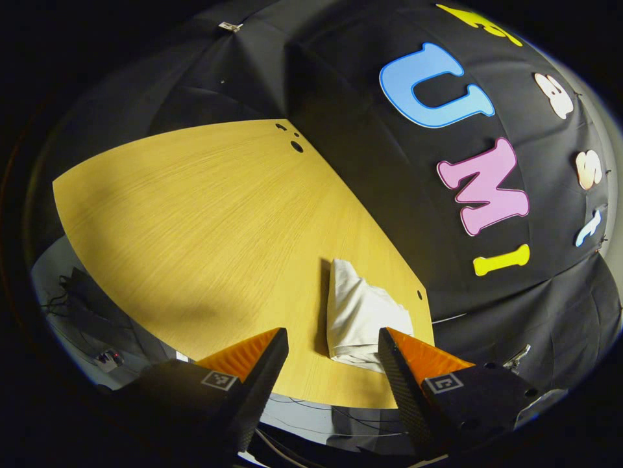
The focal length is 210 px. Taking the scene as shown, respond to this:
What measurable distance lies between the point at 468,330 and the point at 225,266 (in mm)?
1282

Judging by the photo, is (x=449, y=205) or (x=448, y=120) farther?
(x=449, y=205)

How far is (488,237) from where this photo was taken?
0.612 metres

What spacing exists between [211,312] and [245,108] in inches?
31.07

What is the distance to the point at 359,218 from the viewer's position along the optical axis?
728mm

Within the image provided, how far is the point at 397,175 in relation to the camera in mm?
646

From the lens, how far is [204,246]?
0.803 feet

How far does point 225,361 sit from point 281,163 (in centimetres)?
50.3

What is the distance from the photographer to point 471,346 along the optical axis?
28.84 inches

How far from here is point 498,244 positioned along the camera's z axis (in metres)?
0.606

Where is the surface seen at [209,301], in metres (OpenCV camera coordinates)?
(-0.123, 0.088, 0.212)

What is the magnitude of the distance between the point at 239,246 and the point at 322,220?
0.270m

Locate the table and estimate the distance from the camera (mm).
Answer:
(194,221), 248 mm

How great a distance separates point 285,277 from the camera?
0.327m

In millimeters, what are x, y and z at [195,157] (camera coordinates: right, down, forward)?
(-199, -143, 288)

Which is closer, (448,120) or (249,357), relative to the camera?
(249,357)

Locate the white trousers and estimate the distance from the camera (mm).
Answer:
(359,315), 294 mm

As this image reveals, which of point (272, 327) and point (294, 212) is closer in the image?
point (272, 327)

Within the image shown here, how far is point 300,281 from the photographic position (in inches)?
13.73
